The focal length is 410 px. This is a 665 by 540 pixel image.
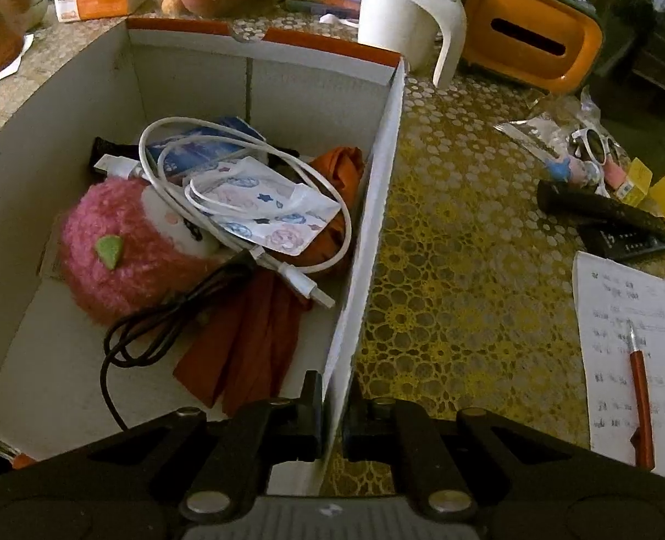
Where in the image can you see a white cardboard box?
(372, 224)

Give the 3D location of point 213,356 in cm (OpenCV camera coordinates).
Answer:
(-6.1, 4.4, 20.0)

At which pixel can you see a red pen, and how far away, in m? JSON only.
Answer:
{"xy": [642, 389], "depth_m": 0.240}

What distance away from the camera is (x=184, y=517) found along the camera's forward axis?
0.049m

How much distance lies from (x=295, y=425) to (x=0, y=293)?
0.216m

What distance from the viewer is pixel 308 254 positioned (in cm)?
21.5

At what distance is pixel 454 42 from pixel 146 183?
0.322m

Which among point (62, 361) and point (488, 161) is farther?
point (488, 161)

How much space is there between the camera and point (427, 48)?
397 millimetres

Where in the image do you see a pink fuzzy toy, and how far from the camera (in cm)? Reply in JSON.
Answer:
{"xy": [131, 252], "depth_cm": 16.8}

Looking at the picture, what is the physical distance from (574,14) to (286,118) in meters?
0.363

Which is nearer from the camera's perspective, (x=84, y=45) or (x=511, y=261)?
(x=511, y=261)

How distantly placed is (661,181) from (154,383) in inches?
37.18

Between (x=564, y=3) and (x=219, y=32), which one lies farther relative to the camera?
(x=564, y=3)

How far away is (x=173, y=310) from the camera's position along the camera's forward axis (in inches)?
7.19

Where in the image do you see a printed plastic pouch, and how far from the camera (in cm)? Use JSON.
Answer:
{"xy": [273, 208], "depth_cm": 21.4}

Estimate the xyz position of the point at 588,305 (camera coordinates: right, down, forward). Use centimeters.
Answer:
(20.5, 2.7, 28.2)

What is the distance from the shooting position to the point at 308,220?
215 mm

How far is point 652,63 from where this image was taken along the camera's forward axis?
1.604 meters

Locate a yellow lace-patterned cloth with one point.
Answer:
(471,257)

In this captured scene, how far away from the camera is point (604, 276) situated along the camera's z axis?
293mm

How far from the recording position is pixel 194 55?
0.254 m

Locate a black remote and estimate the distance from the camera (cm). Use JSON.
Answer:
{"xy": [627, 241], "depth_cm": 31.4}
